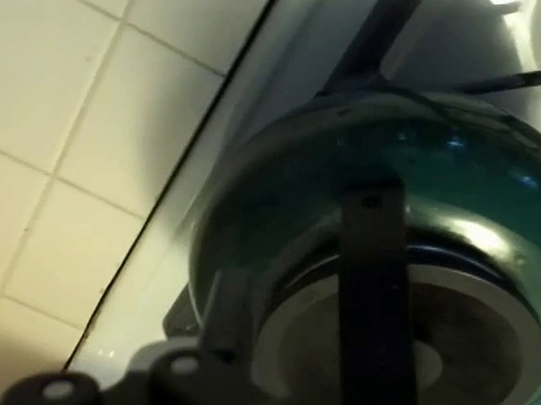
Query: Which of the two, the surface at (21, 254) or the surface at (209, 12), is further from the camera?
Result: the surface at (21, 254)
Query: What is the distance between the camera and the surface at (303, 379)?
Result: 320 mm
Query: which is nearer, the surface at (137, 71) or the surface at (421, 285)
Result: the surface at (421, 285)
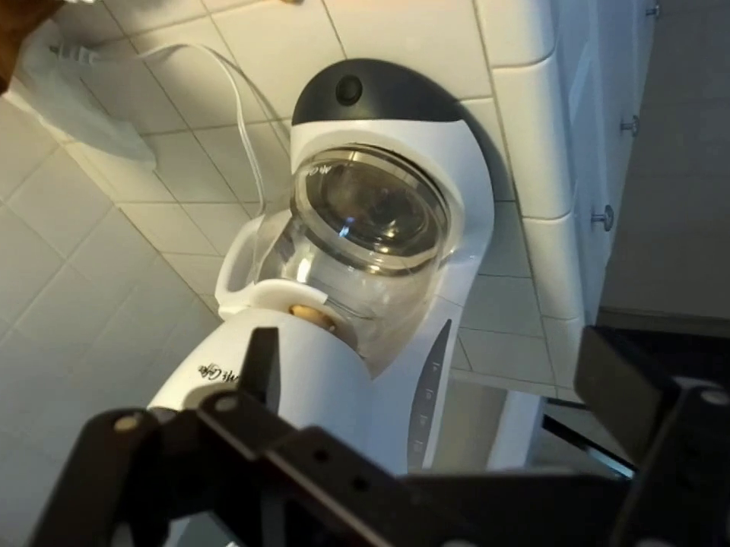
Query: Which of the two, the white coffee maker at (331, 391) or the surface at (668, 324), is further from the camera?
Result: the surface at (668, 324)
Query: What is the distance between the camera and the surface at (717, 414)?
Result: 114 mm
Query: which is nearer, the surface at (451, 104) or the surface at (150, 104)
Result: the surface at (451, 104)
